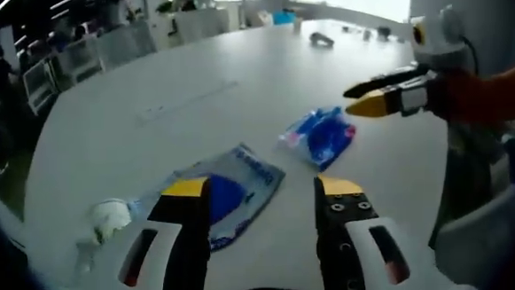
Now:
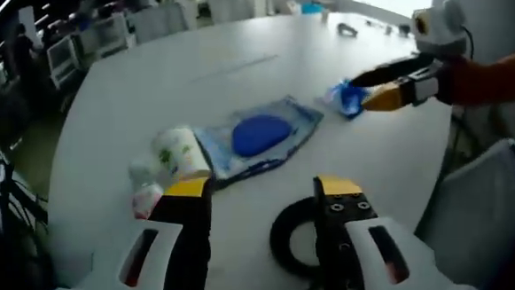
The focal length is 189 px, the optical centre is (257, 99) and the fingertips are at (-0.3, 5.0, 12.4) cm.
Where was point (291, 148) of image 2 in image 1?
[242, 222]
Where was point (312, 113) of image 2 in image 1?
[270, 171]
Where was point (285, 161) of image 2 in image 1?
[236, 238]
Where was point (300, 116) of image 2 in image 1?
[255, 175]
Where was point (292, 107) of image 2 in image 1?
[246, 162]
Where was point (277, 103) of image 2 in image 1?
[226, 155]
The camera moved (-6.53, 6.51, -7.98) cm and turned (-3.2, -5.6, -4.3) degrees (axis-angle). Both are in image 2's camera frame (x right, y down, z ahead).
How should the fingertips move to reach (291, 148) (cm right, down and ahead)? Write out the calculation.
Same point in image 1: (242, 222)
Lens distortion: too large to triangulate
Depth ≈ 29.2 cm
Right of the camera ≈ 5.5 cm
Down from the camera ≈ 7.8 cm
Offset = (right, down, depth) − fingertips = (5.5, 7.8, 29.2) − (-0.3, 5.0, 12.4) = (5.8, 2.8, 16.8) cm
Would closing now pinch that exact spot? no
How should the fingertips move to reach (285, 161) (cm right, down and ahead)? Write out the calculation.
Same point in image 1: (236, 238)
Lens distortion: too large to triangulate
Depth ≈ 28.1 cm
Right of the camera ≈ 4.5 cm
Down from the camera ≈ 9.7 cm
Offset = (right, down, depth) − fingertips = (4.5, 9.7, 28.1) − (-0.3, 5.0, 12.4) = (4.8, 4.7, 15.7) cm
Would closing now pinch that exact spot? no
